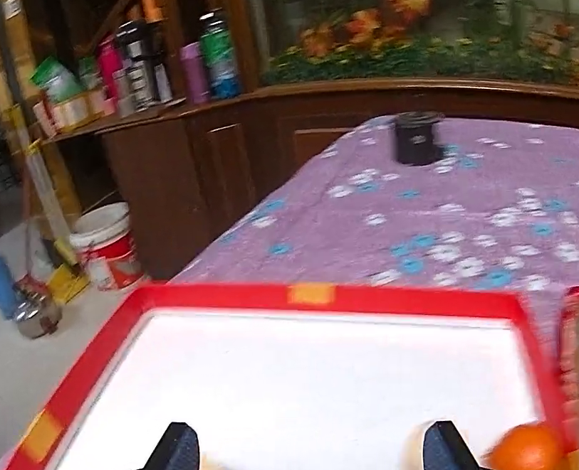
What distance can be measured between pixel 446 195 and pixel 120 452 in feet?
1.311

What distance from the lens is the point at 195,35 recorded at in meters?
1.519

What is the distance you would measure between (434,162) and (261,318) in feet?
1.202

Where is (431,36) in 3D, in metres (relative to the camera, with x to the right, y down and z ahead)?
(0.443, -0.663, 1.275)

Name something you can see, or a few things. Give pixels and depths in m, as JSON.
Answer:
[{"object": "purple floral cloth", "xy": [474, 219], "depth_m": 0.398}, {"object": "red-rimmed white tray", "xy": [403, 298], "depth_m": 0.266}, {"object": "glossy orange", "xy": [528, 461], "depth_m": 0.137}]

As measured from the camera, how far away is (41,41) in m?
1.708

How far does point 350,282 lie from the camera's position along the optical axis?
336 millimetres

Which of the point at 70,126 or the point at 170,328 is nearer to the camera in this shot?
the point at 170,328

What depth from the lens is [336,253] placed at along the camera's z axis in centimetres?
37.9

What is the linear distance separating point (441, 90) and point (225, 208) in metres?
0.883

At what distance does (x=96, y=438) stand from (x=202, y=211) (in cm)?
145.2

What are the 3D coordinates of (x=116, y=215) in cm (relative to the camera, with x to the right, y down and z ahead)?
(-78.0, -10.8, 189.1)

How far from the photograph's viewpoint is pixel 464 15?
120.0cm

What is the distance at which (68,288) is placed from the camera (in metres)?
1.991

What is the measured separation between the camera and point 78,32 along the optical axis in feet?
6.165

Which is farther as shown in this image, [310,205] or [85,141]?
[85,141]

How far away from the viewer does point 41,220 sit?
2.067 meters

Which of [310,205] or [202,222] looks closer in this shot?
[310,205]
